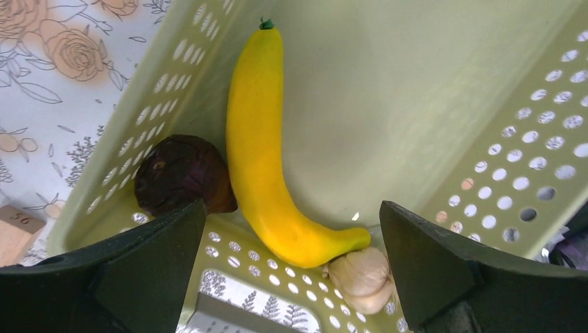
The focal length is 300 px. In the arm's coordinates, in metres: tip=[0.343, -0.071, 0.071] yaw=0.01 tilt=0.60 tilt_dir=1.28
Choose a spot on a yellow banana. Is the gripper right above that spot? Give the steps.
Yellow banana: pixel (260, 139)
Where the gripper would land: (281, 185)
Gap right in the image ~ -0.012 m
Gap up in the image ~ 0.030 m
Image right, in the arm's axes = (cos(yaw), sin(yaw)) = (cos(0.01), sin(0.01)) = (1.000, 0.010)
Image up, in the arm's axes = (-sin(yaw), cos(yaw)) = (-0.010, 1.000)
Move = gap right * image right + gap up * image up = -0.012 * (1.000, 0.010) + 0.030 * (-0.010, 1.000) = (-0.012, 0.030) m
New position = tip + move = (0.343, -0.071) + (-0.012, 0.030) = (0.331, -0.041) m
Distance to move = sqrt((-0.012)**2 + 0.030**2) = 0.032 m
Lined up (within 0.02 m)? 0.032 >= 0.02, so no
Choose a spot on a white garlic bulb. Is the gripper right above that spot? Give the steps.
White garlic bulb: pixel (361, 274)
Where the gripper would land: (281, 185)
Gap right in the image ~ 0.051 m
Gap up in the image ~ -0.064 m
Image right, in the arm's axes = (cos(yaw), sin(yaw)) = (cos(0.01), sin(0.01)) = (1.000, 0.010)
Image up, in the arm's axes = (-sin(yaw), cos(yaw)) = (-0.010, 1.000)
Move = gap right * image right + gap up * image up = 0.051 * (1.000, 0.010) + (-0.064) * (-0.010, 1.000) = (0.052, -0.063) m
New position = tip + move = (0.343, -0.071) + (0.052, -0.063) = (0.395, -0.134) m
Distance to move = sqrt(0.052**2 + (-0.063)**2) = 0.082 m
Lined up (within 0.02 m)? 0.082 >= 0.02, so no
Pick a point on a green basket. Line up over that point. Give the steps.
Green basket: pixel (389, 103)
Where the gripper would land: (281, 185)
Gap right in the image ~ 0.079 m
Gap up in the image ~ 0.045 m
Image right, in the arm's axes = (cos(yaw), sin(yaw)) = (cos(0.01), sin(0.01)) = (1.000, 0.010)
Image up, in the arm's axes = (-sin(yaw), cos(yaw)) = (-0.010, 1.000)
Move = gap right * image right + gap up * image up = 0.079 * (1.000, 0.010) + 0.045 * (-0.010, 1.000) = (0.079, 0.046) m
New position = tip + move = (0.343, -0.071) + (0.079, 0.046) = (0.422, -0.025) m
Distance to move = sqrt(0.079**2 + 0.046**2) = 0.091 m
Lined up already (within 0.02 m)? 0.091 >= 0.02, so no
